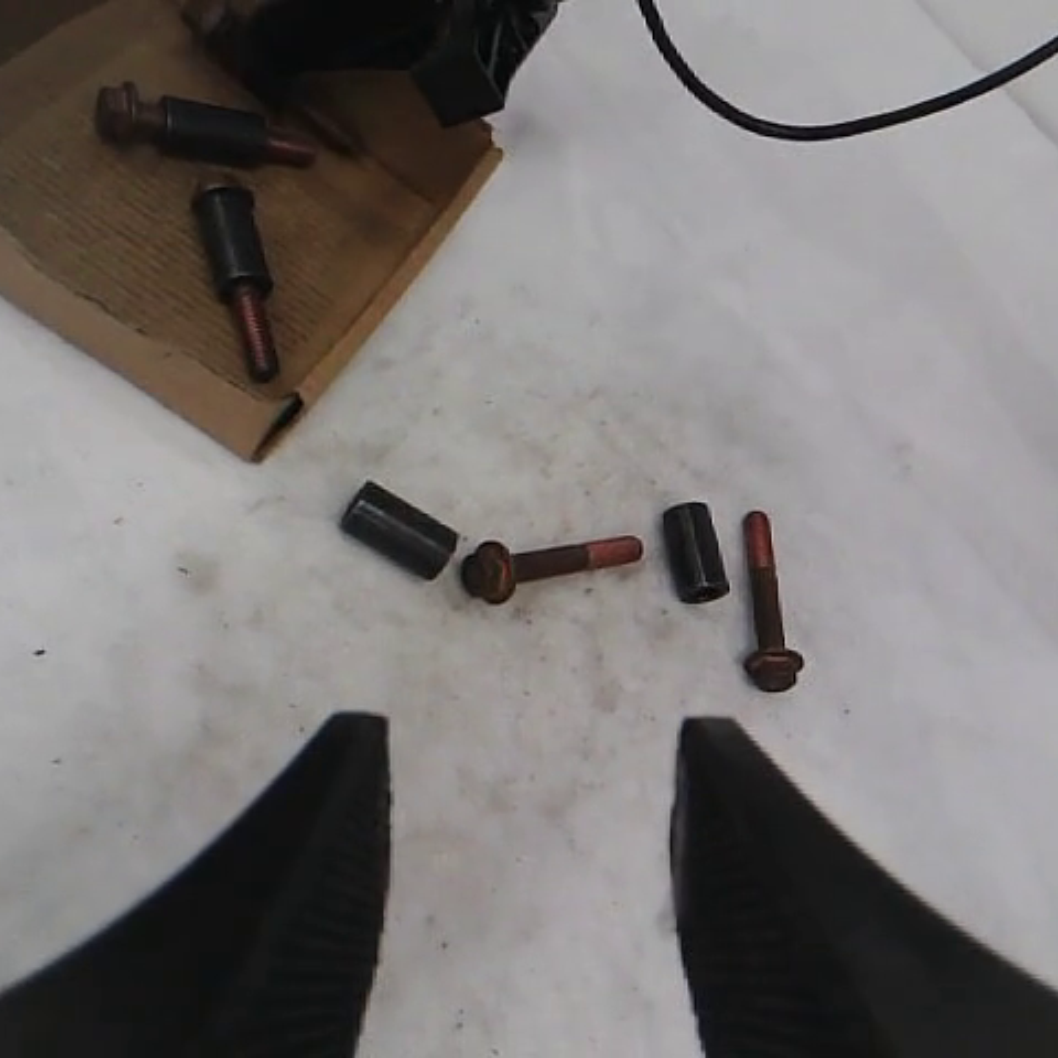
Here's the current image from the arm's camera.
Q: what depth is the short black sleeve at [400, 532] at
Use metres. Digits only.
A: 0.33
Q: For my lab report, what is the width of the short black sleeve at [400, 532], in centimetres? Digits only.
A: 2
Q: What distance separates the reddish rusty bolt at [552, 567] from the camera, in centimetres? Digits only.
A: 36
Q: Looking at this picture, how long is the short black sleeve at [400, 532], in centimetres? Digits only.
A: 3
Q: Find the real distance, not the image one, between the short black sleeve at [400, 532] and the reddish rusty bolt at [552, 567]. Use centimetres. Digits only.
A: 6
